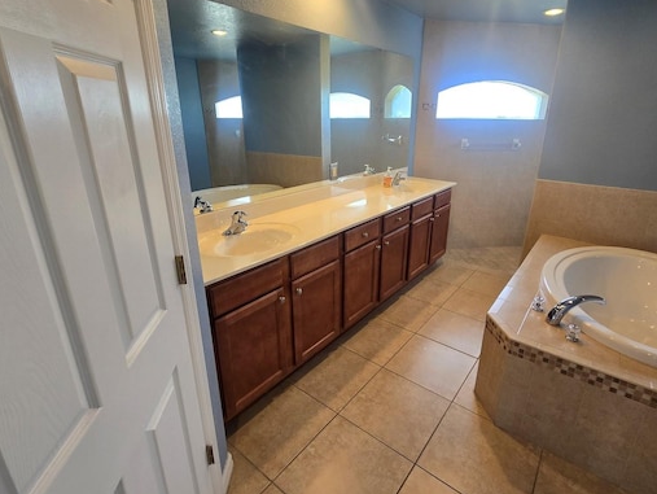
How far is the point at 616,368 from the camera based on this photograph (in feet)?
4.34

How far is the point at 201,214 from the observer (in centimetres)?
182

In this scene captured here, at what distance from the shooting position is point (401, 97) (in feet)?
9.96

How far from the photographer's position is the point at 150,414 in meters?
0.83

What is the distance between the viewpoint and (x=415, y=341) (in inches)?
89.1

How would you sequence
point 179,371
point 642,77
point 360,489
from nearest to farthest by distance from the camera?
1. point 179,371
2. point 360,489
3. point 642,77

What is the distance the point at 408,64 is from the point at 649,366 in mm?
2726

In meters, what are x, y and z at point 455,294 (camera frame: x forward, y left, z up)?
(2.81, -1.06, -0.39)

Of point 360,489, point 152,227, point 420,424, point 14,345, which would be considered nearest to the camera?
point 14,345

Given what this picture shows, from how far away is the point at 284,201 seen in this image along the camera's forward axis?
2.21 m

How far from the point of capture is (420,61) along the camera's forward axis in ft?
10.1

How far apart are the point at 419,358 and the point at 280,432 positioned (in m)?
0.92

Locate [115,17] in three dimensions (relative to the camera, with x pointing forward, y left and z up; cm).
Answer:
(68, 42, 46)

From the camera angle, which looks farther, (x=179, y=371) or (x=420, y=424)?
(x=420, y=424)

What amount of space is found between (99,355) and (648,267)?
2.85 metres

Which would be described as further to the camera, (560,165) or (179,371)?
(560,165)

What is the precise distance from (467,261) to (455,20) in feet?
7.43

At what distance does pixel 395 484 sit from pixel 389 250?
4.46 feet

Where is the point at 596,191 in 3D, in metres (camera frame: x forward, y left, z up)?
(2.35, -1.95, 0.41)

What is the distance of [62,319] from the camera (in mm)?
544

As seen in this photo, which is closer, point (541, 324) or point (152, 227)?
point (152, 227)

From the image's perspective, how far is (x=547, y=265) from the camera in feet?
6.65

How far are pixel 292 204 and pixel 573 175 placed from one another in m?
2.08
